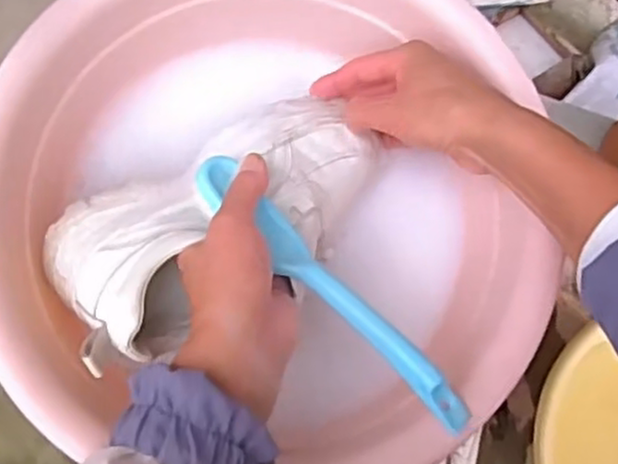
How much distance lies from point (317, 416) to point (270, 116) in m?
0.207

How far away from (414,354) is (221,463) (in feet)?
0.401

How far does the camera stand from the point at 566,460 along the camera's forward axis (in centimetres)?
98.0

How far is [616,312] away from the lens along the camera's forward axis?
0.364 metres

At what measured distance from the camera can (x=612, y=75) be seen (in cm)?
117.5

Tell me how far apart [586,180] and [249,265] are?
187 millimetres

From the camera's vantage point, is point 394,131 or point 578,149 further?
point 394,131

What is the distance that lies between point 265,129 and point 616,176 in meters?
0.225

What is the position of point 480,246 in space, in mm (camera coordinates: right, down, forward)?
(118, 9, 506)

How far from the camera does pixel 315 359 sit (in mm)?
499

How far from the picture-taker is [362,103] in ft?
1.558

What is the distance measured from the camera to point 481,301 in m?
0.480

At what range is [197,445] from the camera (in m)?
0.351

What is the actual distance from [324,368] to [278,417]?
4.5 cm

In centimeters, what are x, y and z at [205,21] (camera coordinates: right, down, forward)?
(-8.4, -17.1, 56.6)

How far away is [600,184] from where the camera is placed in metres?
0.385

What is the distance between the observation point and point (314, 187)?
1.631 feet

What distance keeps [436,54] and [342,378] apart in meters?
0.225

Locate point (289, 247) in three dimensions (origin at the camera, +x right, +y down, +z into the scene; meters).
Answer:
(-0.013, 0.009, 0.448)

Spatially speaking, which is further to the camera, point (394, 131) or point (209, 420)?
point (394, 131)
